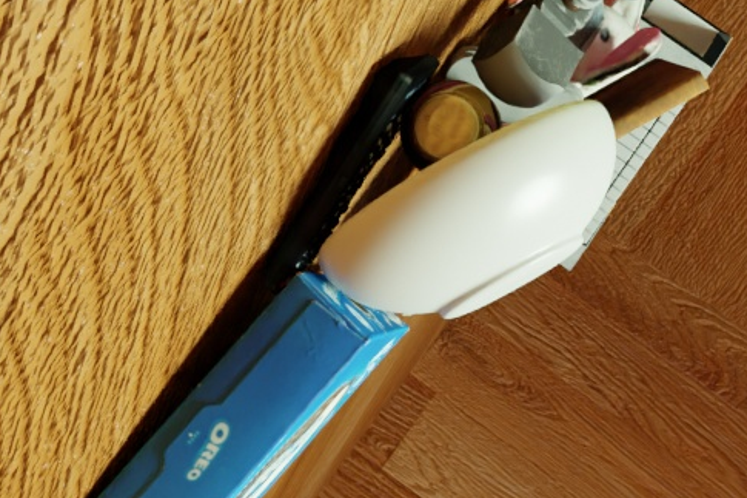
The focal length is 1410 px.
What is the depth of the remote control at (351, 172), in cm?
73.4
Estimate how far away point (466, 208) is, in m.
0.734
